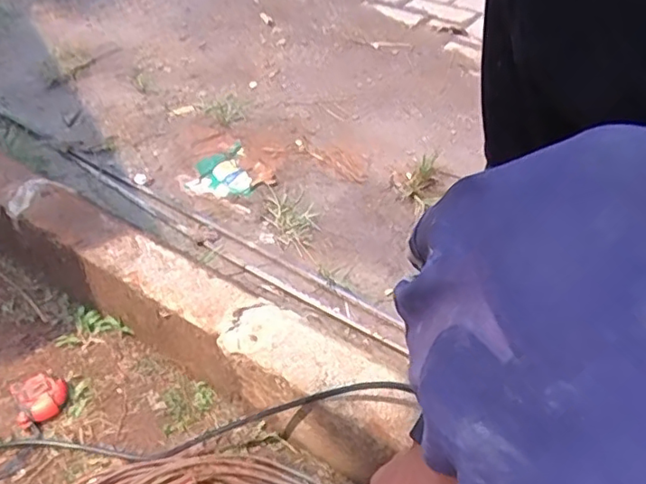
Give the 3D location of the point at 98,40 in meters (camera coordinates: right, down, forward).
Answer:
(-0.566, -0.510, 1.472)

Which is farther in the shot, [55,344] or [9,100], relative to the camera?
[9,100]

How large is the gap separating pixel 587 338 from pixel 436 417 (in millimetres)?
62

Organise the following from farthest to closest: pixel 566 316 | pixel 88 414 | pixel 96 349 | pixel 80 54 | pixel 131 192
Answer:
pixel 80 54 > pixel 131 192 > pixel 96 349 > pixel 88 414 > pixel 566 316

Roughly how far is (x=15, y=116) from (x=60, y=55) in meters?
0.289

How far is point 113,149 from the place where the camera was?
1133 mm

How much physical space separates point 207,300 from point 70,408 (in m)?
0.232

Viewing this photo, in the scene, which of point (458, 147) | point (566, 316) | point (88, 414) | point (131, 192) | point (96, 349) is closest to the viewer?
point (566, 316)

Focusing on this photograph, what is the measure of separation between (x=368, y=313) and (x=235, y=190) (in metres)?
0.359

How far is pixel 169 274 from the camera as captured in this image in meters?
0.744

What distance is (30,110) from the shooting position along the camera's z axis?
1219 millimetres

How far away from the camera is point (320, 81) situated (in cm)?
132.5

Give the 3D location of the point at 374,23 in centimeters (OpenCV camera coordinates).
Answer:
(14.0, -59.5, 158.3)

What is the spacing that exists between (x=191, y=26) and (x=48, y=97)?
488 mm

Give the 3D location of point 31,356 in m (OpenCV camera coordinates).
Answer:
(-0.403, 0.158, 0.805)

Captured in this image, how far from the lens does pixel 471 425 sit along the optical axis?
181 millimetres

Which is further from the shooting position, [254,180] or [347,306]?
[254,180]

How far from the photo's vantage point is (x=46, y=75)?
1340 mm

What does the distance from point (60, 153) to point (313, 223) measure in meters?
0.501

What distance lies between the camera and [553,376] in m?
0.156

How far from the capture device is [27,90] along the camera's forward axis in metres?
1.283

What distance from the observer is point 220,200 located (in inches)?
40.32

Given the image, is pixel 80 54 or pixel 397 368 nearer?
pixel 397 368
